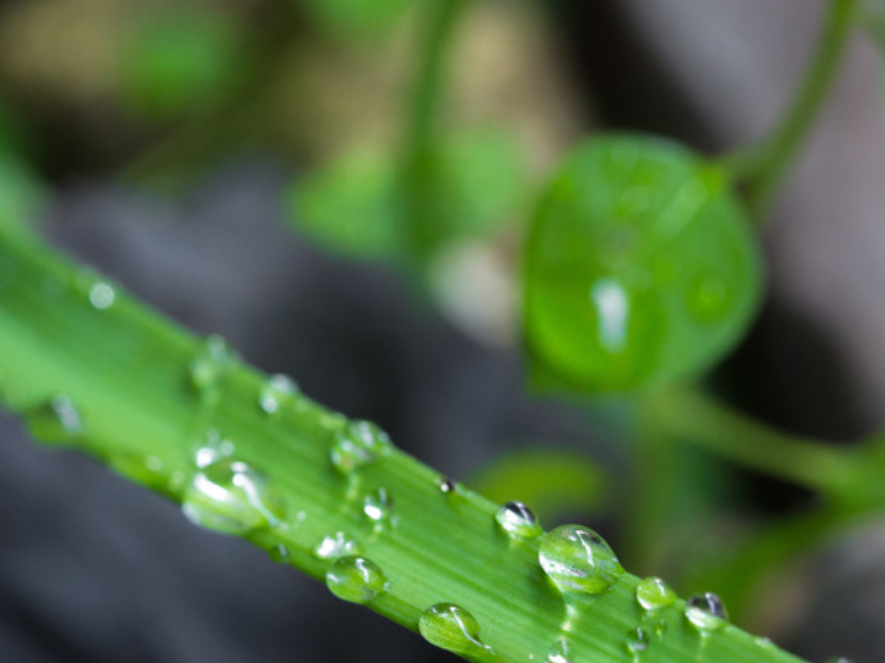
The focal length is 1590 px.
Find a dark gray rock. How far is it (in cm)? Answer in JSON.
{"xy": [126, 568], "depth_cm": 10.8}
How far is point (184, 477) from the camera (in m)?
0.071
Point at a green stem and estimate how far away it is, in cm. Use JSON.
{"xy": [797, 112], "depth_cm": 8.4}
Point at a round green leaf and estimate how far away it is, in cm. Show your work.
Location: (637, 267)
Edge pixels: (607, 388), (668, 139)
Size in the image = √((668 - 607)² + (388 - 139)²) = 256 px
Real size ≈ 1.2 cm
Distance = focal length · real size / size in the image = 1590 · 1.2 / 256 = 7.5 cm
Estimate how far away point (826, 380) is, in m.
0.133
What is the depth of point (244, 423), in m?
0.072
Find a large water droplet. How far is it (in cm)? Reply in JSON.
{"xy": [231, 500], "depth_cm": 6.8}
